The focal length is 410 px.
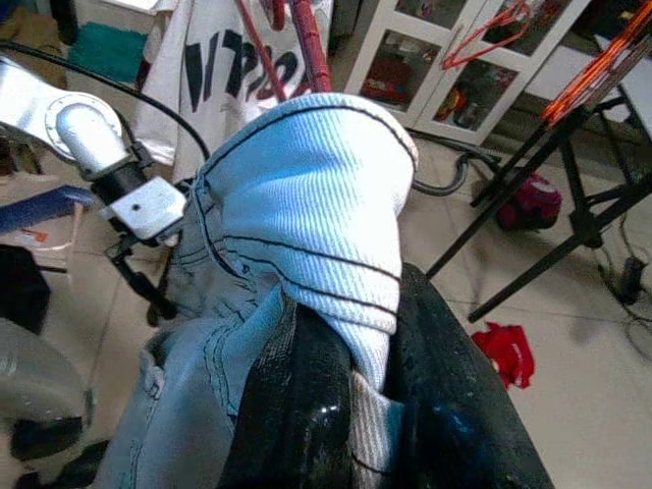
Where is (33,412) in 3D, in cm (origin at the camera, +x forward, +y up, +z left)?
(51.9, -21.9, 37.3)

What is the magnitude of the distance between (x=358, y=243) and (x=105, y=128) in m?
0.38

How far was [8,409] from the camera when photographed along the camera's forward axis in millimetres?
494

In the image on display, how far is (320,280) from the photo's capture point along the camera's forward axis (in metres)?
0.07

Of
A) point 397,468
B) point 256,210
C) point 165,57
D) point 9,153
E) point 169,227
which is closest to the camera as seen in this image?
point 397,468

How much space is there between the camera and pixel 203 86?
2.209 ft

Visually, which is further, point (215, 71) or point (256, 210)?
point (215, 71)

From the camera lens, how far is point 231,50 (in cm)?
64.9

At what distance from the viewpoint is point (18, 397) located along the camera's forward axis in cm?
48.0

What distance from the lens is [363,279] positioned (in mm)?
65

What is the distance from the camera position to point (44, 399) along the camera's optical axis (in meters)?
0.52

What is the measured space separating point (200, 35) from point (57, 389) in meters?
0.54

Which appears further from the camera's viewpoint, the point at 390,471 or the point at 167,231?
the point at 167,231

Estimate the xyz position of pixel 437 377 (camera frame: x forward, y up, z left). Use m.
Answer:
(0.060, -0.020, -0.016)

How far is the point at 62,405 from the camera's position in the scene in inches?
21.80

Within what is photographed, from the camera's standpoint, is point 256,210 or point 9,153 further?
point 9,153

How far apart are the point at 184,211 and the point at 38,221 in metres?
0.96

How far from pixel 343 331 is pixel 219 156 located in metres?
0.06

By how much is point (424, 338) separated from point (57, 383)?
62.0 cm

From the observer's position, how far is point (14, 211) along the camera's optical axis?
100.3cm

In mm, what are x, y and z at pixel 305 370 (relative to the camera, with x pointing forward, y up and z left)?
(59, -19, 3)

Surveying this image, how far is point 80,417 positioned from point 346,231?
0.69m

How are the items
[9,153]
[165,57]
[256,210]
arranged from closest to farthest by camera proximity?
1. [256,210]
2. [165,57]
3. [9,153]
